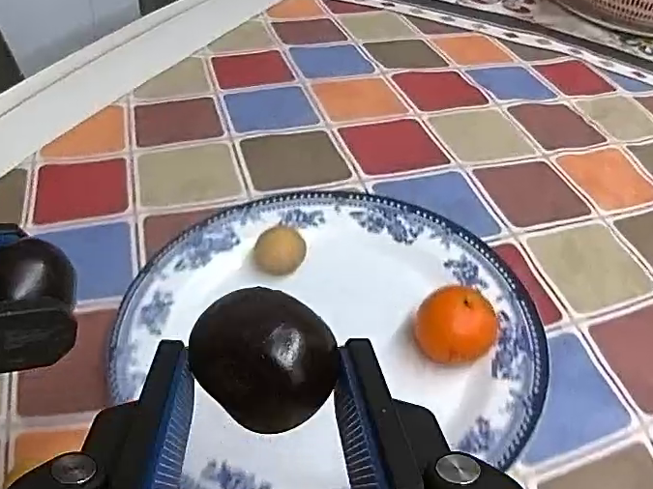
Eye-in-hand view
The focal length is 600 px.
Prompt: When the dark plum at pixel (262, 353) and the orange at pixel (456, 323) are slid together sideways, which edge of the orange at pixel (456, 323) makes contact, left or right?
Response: left

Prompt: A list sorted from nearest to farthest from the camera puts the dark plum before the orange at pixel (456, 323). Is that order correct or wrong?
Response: correct

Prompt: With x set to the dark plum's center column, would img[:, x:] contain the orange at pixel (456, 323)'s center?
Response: yes

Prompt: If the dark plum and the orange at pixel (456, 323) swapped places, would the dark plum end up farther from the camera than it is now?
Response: yes

